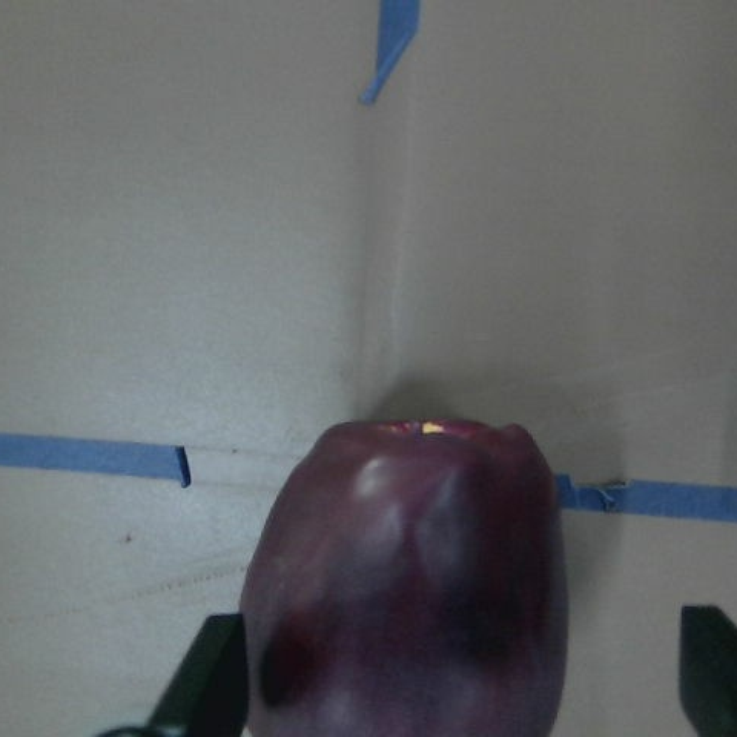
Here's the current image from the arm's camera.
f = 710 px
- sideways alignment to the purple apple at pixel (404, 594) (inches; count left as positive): +0.5
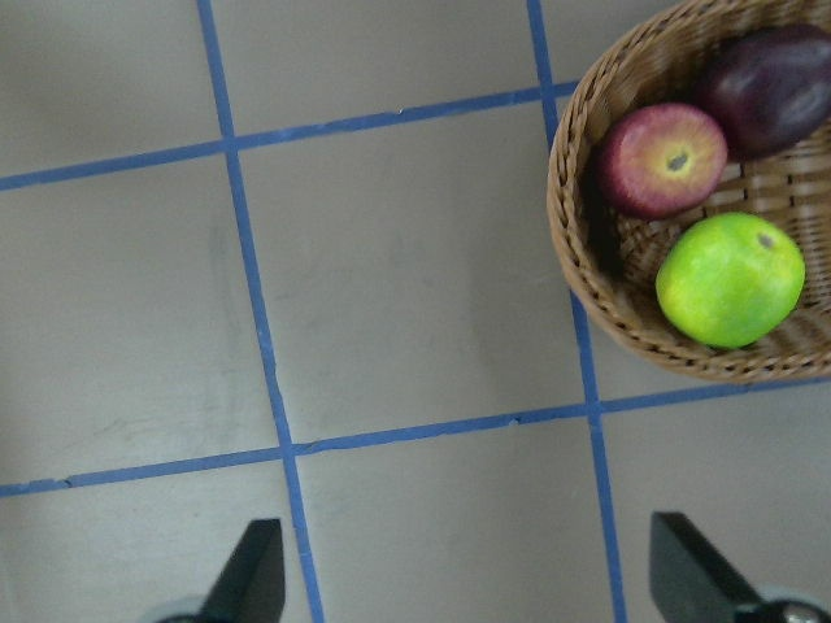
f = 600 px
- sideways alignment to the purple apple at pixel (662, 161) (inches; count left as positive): -5.2
